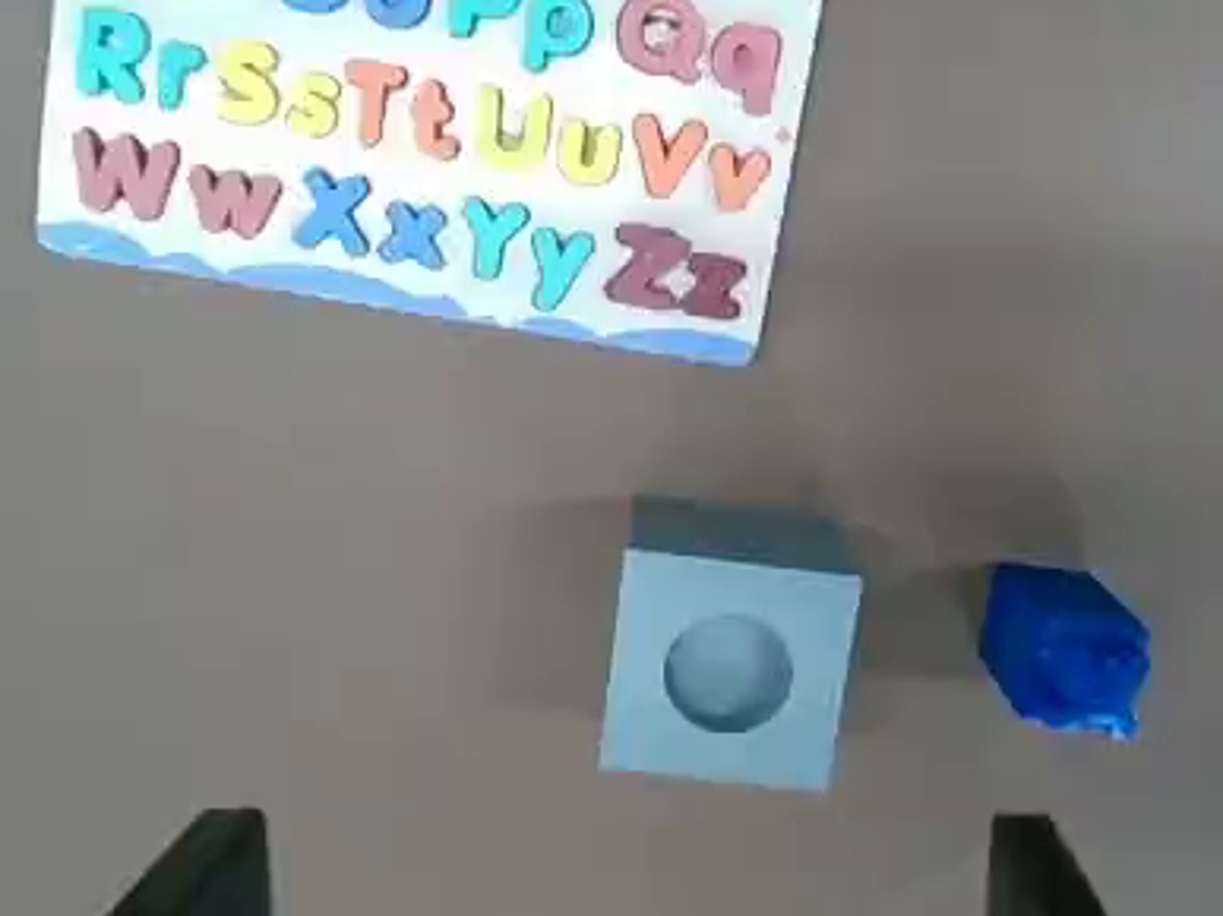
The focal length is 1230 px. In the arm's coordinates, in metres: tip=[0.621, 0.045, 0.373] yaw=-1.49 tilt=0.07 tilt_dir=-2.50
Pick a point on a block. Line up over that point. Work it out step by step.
Block: pixel (741, 604)
Where the gripper would land: (662, 389)
Error right in the picture ≈ 0.029 m
Error up in the picture ≈ -0.071 m
Picture right, in the arm's axes = (cos(yaw), sin(yaw)) = (cos(-1.49), sin(-1.49)) = (0.081, -0.997)
Picture up, in the arm's axes = (-sin(yaw), cos(yaw)) = (0.997, 0.081)
Move = error right × picture right + error up × picture up = 0.029 × (0.081, -0.997) + (-0.071) × (0.997, 0.081) = (-0.068, -0.035) m
Goal = tip + move = (0.621, 0.045) + (-0.068, -0.035) = (0.553, 0.010) m
Distance to move = √((-0.068)² + (-0.035)²) = 0.076 m
Lined up already (within 0.02 m)? 0.076 ≥ 0.02, so no
